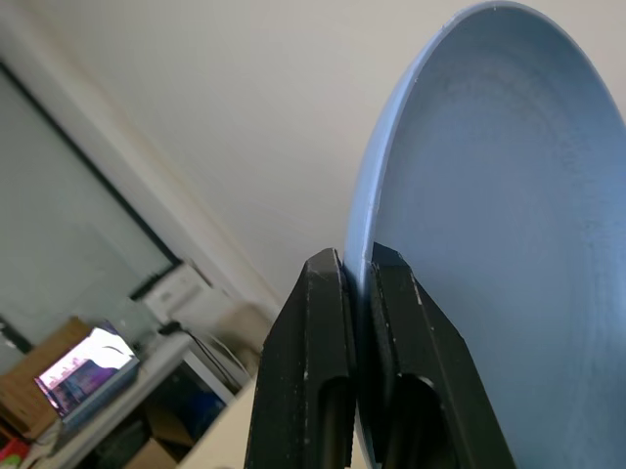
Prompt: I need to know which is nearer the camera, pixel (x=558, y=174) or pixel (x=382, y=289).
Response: Pixel (x=382, y=289).

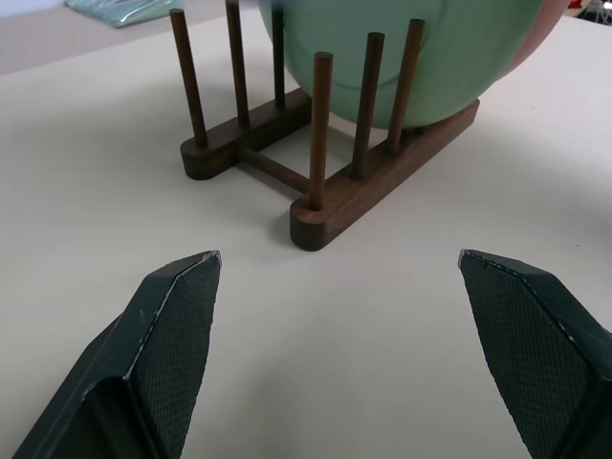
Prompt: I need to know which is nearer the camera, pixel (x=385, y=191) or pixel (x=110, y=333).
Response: Pixel (x=110, y=333).

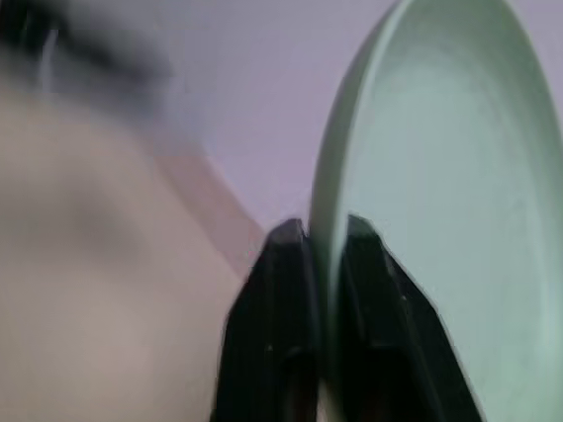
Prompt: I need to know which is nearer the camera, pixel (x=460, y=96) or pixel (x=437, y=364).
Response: Pixel (x=437, y=364).

